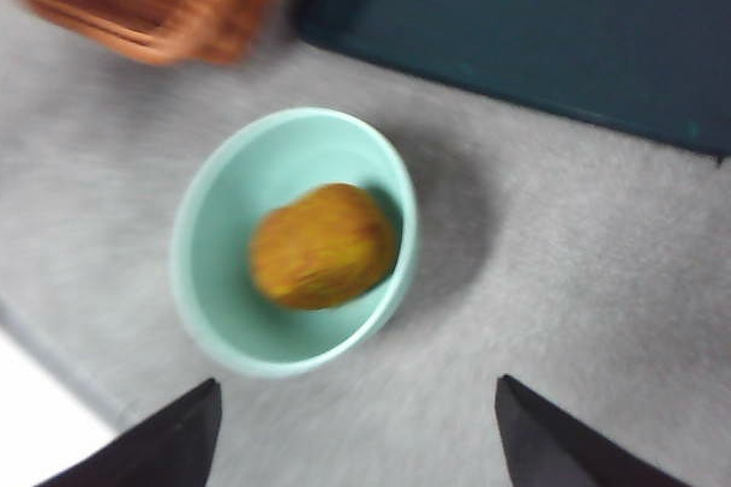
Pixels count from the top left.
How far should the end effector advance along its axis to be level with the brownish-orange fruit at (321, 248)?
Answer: About 4.9 inches.
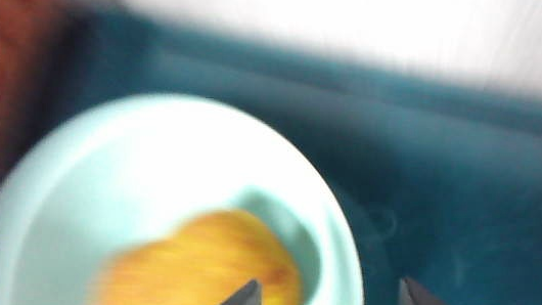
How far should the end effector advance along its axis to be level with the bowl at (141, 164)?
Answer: About 2.1 inches.
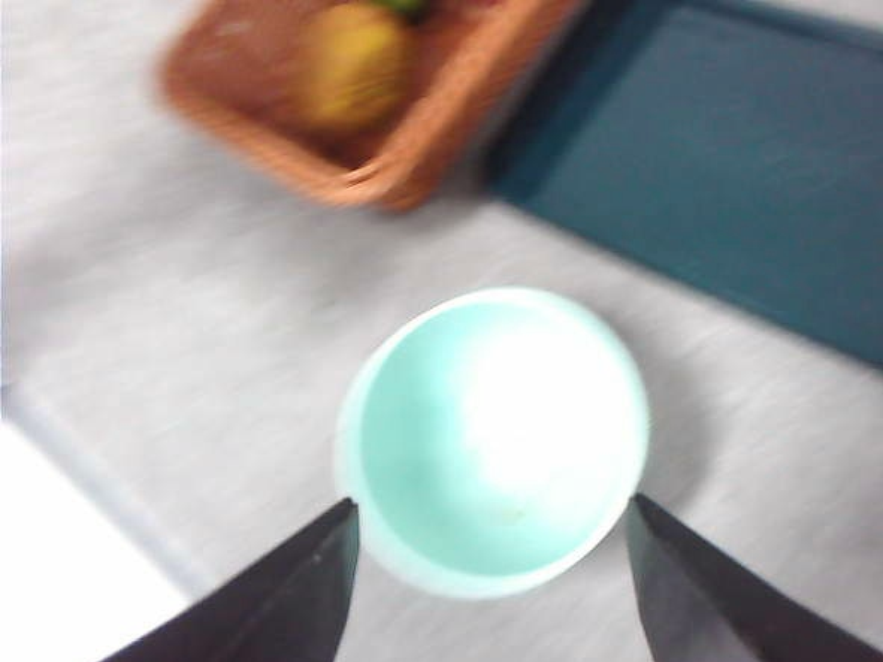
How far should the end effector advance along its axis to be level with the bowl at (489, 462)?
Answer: About 6.8 inches.
